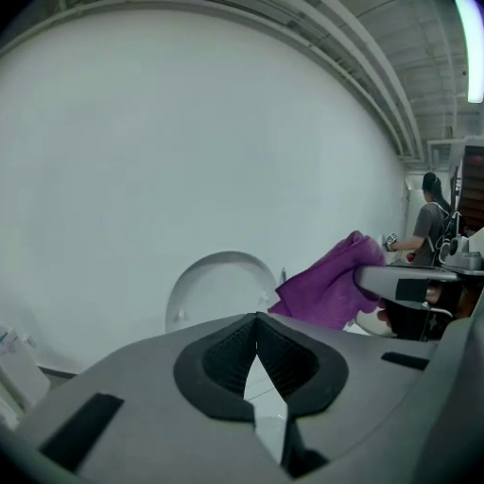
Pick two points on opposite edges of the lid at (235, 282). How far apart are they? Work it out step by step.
Physical size ≈ 32.8 cm
Endpoints: (169, 297), (272, 274)
Size in the image = √((272 − 169)² + (297 − 274)²) = 106 px
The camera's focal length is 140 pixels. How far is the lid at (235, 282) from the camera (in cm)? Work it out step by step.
Depth = focal length × physical size ÷ size in the image = 140 × 32.8 ÷ 106 = 43.3 cm
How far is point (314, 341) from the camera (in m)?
0.064
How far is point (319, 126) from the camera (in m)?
0.784
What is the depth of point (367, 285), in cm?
12.9
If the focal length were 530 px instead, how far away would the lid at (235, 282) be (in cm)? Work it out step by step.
Depth = focal length × physical size ÷ size in the image = 530 × 32.8 ÷ 106 = 164.0 cm
